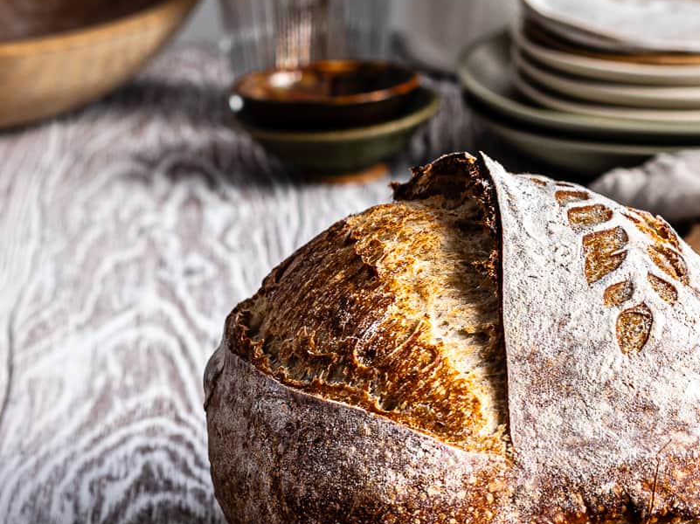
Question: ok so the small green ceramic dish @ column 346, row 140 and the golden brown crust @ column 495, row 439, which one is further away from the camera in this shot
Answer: the small green ceramic dish

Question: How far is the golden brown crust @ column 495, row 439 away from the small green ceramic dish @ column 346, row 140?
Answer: 42.3 centimeters

